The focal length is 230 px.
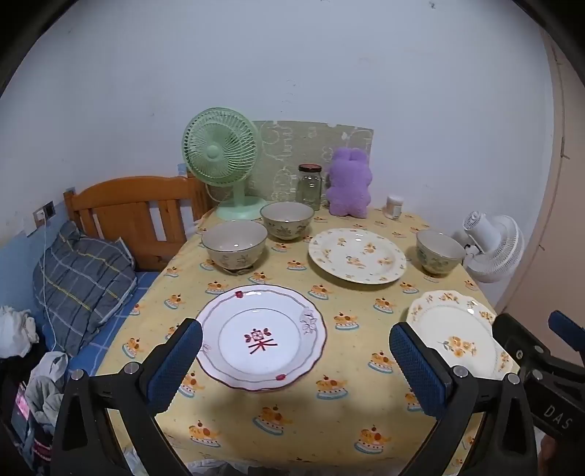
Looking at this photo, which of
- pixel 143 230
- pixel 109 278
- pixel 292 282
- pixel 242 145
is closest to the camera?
pixel 292 282

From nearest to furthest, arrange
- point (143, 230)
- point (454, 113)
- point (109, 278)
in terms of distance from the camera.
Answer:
point (454, 113), point (109, 278), point (143, 230)

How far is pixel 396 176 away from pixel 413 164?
82 millimetres

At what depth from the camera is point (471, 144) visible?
1.907 ft

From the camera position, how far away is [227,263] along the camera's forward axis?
380mm

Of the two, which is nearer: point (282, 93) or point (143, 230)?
point (282, 93)

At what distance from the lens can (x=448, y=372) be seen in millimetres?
62

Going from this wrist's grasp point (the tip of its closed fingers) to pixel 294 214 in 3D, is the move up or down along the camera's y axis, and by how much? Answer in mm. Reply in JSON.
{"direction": "up", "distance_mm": 137}

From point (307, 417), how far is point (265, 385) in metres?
0.062

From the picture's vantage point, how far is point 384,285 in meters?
0.406

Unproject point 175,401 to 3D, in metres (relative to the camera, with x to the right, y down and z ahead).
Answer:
(-0.144, 0.175, 0.201)

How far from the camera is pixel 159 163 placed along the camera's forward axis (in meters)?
0.688

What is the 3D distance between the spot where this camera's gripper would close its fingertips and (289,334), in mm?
187

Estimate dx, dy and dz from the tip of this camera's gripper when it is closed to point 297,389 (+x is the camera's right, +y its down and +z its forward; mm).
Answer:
(3, 125, 105)

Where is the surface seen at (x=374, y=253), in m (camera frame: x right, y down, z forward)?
(0.178, -0.005, 0.482)

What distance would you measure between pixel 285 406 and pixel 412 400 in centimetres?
15.8

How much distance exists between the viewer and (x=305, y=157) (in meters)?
0.688

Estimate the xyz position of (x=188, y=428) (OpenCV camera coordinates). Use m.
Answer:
(-0.119, 0.192, 0.175)

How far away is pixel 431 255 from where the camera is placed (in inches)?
15.36

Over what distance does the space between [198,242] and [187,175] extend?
0.342m

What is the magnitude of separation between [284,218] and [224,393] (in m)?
0.425

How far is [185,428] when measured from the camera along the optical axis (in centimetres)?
17.4

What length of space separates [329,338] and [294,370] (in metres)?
0.090

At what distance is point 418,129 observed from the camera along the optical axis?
0.594 metres

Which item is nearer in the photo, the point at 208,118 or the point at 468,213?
the point at 208,118

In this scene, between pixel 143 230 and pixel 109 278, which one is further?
pixel 143 230

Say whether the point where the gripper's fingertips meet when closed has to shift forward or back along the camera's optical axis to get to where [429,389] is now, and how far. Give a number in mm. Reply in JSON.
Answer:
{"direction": "back", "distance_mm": 67}
